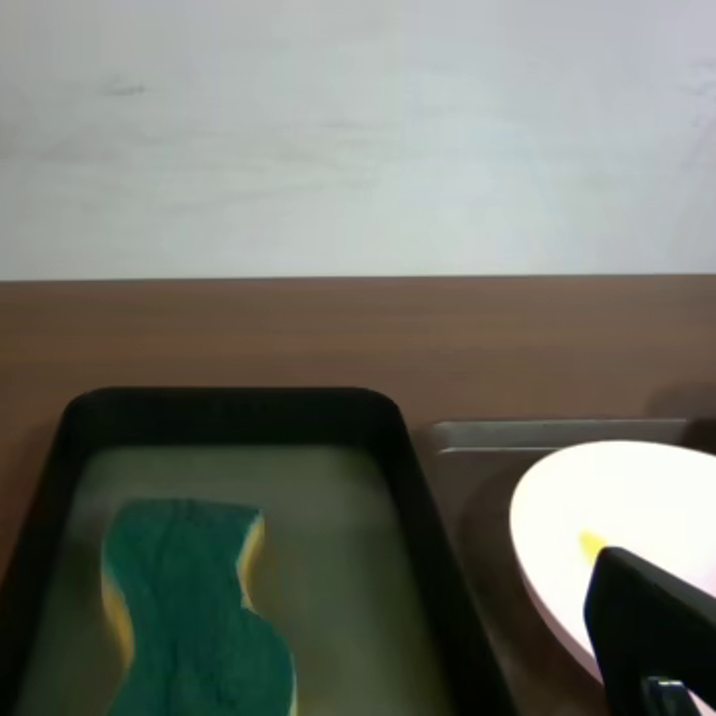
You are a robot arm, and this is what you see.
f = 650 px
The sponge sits 0.240 m from the camera.
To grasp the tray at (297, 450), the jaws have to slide right.
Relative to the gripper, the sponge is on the left.
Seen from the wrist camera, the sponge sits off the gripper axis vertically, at 0.131 m down.
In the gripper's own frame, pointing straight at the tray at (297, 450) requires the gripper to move down.
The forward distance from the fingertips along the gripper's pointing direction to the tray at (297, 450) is 0.255 m.
